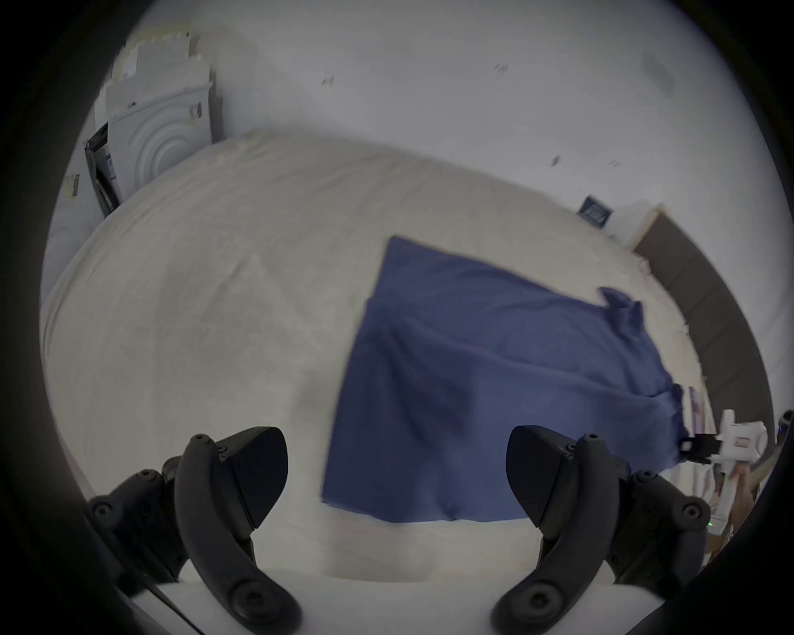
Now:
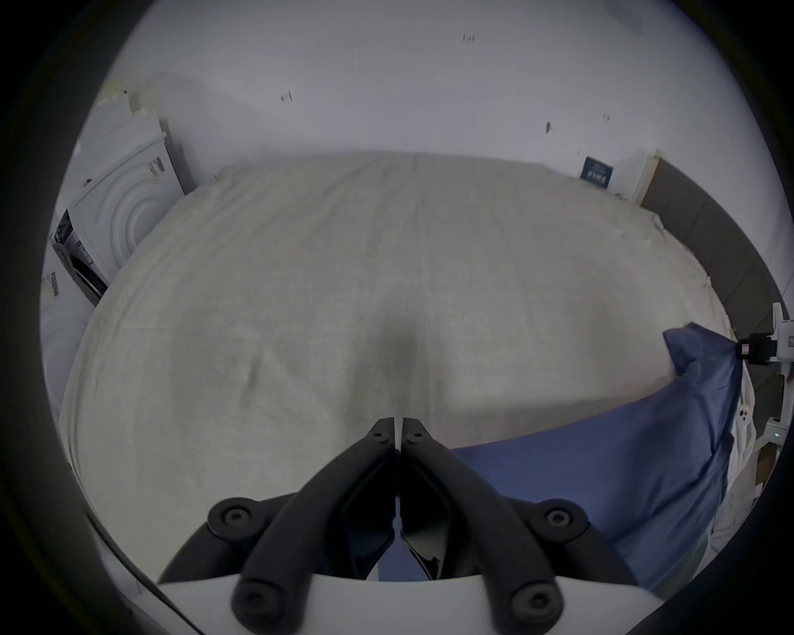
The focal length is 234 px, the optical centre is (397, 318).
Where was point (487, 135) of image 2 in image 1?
[496, 155]
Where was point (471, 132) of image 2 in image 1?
[482, 150]
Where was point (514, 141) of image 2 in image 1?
[519, 166]
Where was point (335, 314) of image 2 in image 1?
[316, 243]
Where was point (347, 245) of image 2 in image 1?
[342, 204]
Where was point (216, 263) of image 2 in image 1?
[232, 196]
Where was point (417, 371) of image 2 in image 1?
[366, 291]
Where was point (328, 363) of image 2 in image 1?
[299, 272]
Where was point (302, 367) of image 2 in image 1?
[278, 271]
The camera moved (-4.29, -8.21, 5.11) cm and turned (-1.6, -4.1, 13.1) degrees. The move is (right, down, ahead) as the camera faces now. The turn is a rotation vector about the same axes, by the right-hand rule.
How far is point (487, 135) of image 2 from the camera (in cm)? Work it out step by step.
In image 1: (496, 155)
Lens distortion: too large to triangulate
Depth ≈ 64.8 cm
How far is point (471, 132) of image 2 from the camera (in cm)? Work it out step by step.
In image 1: (482, 150)
Lens distortion: too large to triangulate
Depth ≈ 65.0 cm
